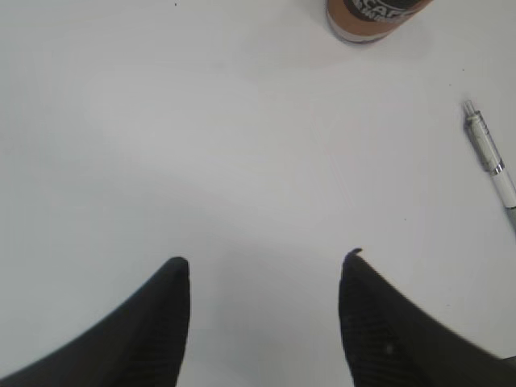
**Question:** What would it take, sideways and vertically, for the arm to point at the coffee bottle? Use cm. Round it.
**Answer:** 6 cm to the right; 8 cm up

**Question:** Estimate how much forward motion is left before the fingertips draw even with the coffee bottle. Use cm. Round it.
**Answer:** ~19 cm

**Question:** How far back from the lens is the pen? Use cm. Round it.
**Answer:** ~32 cm

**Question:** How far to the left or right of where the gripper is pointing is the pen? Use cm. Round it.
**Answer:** 17 cm to the right

